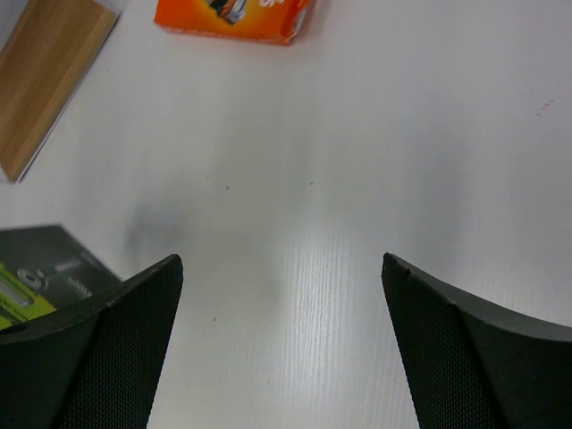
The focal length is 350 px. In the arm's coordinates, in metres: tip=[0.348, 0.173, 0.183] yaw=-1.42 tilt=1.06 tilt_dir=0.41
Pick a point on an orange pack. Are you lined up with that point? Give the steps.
Orange pack: at (269, 21)
Going straight down, the gripper lands at: (364, 262)
Gap right in the image ≈ -0.076 m
Gap up in the image ≈ 0.231 m
Image right, in the arm's axes = (cos(yaw), sin(yaw)) = (cos(-1.42), sin(-1.42)) = (0.150, -0.989)
Image up, in the arm's axes = (-sin(yaw), cos(yaw)) = (0.989, 0.150)
Move = gap right × image right + gap up × image up = -0.076 × (0.150, -0.989) + 0.231 × (0.989, 0.150) = (0.217, 0.110) m
New position = tip + move = (0.348, 0.173) + (0.217, 0.110) = (0.565, 0.283) m
Distance to move = √(0.217² + 0.110²) = 0.243 m
Lined up (within 0.02 m)? 0.243 ≥ 0.02, so no
